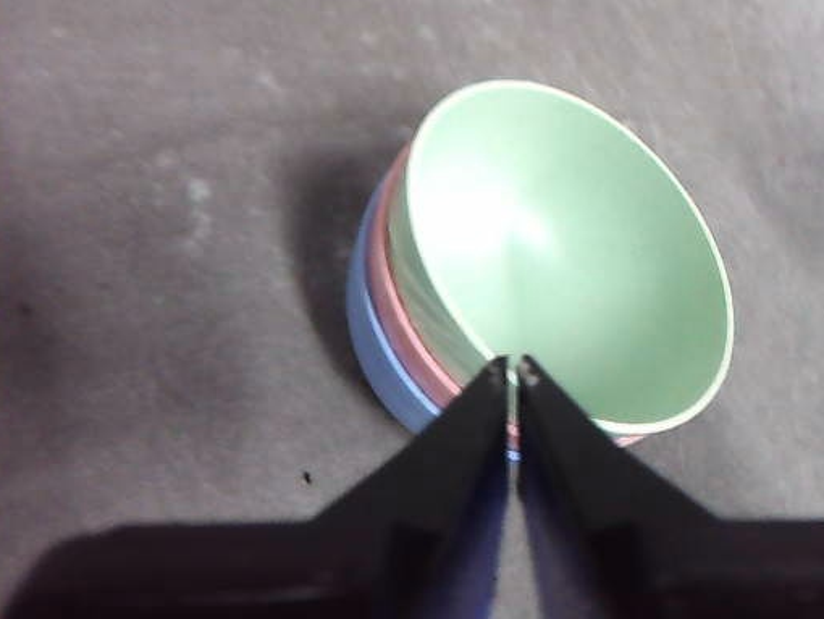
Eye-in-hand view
depth at the green bowl at 567,256 (inches)	14.4
the green bowl at 567,256 left-right relation to gripper	right
